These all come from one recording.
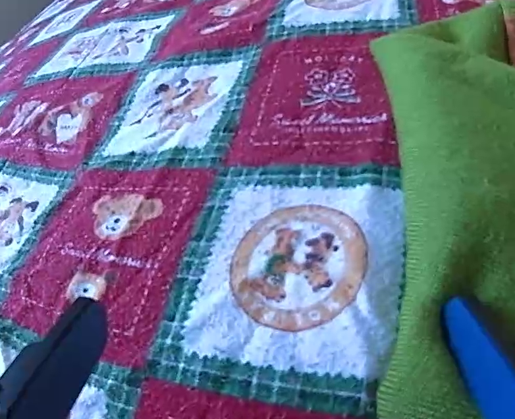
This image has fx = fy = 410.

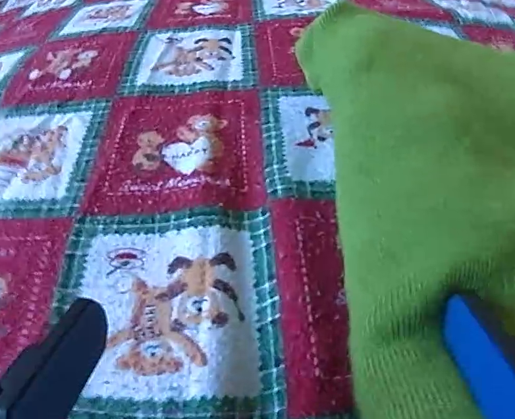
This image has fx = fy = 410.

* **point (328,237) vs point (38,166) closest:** point (328,237)
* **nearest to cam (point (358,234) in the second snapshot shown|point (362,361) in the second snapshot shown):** point (362,361) in the second snapshot shown
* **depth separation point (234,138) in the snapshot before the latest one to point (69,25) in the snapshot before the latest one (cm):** 20.5
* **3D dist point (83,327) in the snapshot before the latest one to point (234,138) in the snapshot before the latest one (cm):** 11.6
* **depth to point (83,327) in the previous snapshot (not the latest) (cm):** 9.8
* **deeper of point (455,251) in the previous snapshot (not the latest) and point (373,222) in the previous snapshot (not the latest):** point (373,222) in the previous snapshot (not the latest)
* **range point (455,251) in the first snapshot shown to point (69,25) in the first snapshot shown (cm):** 45.4
